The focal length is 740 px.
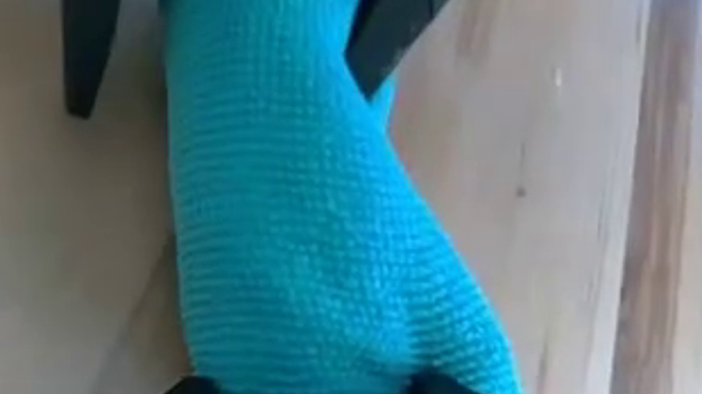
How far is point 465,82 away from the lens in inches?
7.04

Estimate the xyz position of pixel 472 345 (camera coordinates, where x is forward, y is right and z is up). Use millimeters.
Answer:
(109, 17, -22)

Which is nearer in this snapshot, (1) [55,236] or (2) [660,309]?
(1) [55,236]

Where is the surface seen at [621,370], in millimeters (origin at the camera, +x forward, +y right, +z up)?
(159, 56, -37)

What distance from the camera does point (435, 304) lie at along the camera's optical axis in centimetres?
10.8

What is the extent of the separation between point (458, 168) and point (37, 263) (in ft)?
0.30

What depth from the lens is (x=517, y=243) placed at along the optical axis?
161 millimetres

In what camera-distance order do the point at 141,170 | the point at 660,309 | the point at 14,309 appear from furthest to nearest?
the point at 660,309
the point at 141,170
the point at 14,309

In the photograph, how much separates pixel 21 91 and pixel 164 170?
0.03m

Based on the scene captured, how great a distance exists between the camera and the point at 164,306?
0.371ft

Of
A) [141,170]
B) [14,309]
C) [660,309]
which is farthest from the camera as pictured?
[660,309]

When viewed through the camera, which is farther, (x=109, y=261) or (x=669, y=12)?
(x=669, y=12)

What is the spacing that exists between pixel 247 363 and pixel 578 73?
0.14 m

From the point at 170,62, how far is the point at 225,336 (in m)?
0.05

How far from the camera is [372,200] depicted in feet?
0.36

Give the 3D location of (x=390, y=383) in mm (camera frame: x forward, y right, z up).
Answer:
(100, 5, -26)

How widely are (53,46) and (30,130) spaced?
18 millimetres

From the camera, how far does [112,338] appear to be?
106 millimetres

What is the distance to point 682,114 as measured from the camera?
220 millimetres

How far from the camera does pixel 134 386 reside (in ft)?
0.34

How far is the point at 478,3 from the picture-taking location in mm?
197

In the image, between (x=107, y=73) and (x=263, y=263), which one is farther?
(x=107, y=73)

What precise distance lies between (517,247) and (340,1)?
2.63 inches
